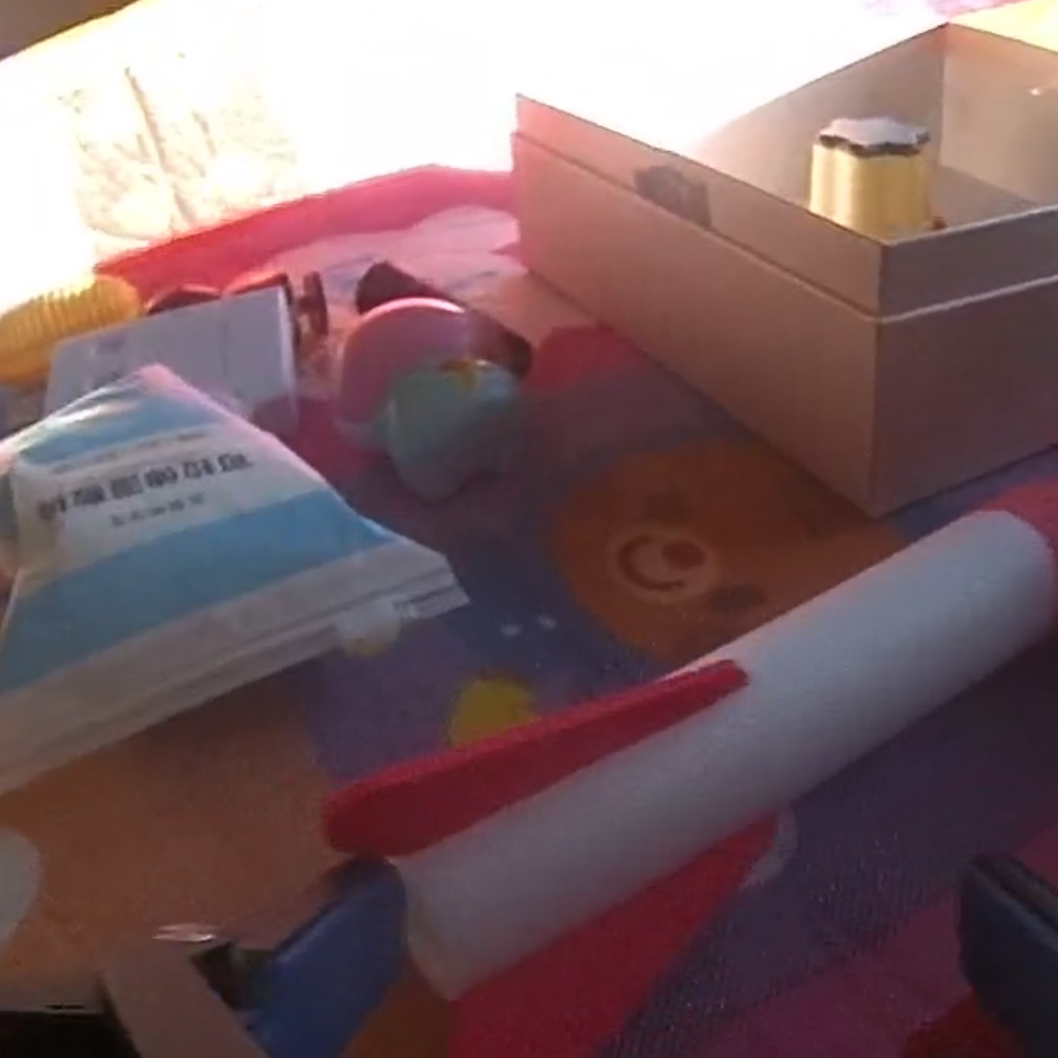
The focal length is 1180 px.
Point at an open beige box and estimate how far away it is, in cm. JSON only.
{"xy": [926, 292], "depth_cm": 24.4}
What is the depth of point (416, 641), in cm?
24.7
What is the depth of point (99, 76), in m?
0.418
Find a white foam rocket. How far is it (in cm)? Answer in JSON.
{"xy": [707, 716], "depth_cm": 16.9}
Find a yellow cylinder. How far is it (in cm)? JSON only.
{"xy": [871, 175], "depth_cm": 37.3}
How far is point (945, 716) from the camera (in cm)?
22.2
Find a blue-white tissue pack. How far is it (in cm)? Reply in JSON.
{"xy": [157, 559], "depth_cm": 21.0}
